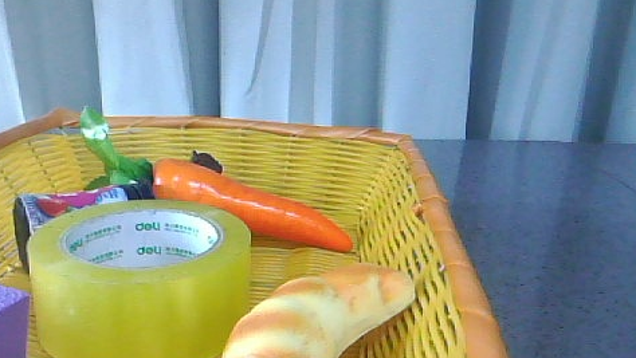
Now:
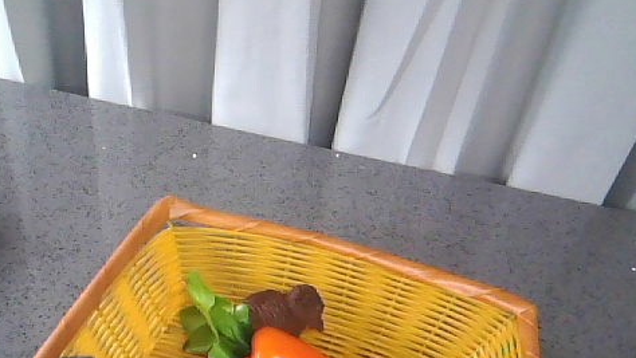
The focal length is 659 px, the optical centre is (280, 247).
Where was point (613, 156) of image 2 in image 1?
[458, 86]
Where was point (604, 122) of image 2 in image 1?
[440, 56]
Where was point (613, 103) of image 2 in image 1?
[442, 36]
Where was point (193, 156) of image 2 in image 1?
hidden
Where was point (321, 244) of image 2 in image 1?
[207, 124]
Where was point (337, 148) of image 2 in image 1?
hidden
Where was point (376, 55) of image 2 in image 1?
[238, 32]
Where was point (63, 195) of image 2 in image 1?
out of view
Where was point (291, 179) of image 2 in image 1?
hidden
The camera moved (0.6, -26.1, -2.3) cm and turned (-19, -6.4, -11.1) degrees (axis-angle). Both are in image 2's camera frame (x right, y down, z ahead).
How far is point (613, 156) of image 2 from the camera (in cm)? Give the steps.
Same point in image 1: (458, 86)
Lens distortion: small
With the camera's turn undone = (458, 86) rotated by (19, 6.4, 11.1) degrees = (631, -133)
Parallax in y = -133 - 156 = -289 px
Pixels from centre = -133 - 247 = -380 px
Depth = (focal length * move down - pixels from centre * move ahead) / parallax = (659 * (-26.1) - (-380) * (-2.3)) / (-289) = (-17199.9 - 874) / (-289) = -18073.9 / (-289) = 62.5 cm
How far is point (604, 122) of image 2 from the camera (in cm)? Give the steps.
Same point in image 1: (440, 56)
Lens distortion: small
With the camera's turn undone = (440, 56) rotated by (19, 6.4, 11.1) degrees = (621, -177)
Parallax in y = -177 - 122 = -299 px
Pixels from centre = -177 - 247 = -424 px
Depth = (focal length * move down - pixels from centre * move ahead) / parallax = (659 * (-26.1) - (-424) * (-2.3)) / (-299) = (-17199.9 - 975.2) / (-299) = -18175.1 / (-299) = 60.8 cm
